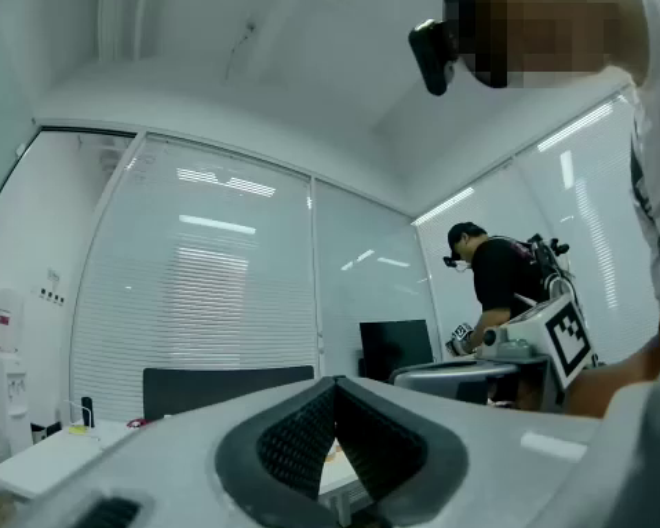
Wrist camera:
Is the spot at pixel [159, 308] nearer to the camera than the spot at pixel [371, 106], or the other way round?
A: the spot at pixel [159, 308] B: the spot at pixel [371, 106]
A
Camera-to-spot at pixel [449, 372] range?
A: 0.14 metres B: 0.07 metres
A
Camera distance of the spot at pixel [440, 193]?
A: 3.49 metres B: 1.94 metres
B
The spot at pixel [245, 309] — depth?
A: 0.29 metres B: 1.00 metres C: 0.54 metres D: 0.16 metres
B
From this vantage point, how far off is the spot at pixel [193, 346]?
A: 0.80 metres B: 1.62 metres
A
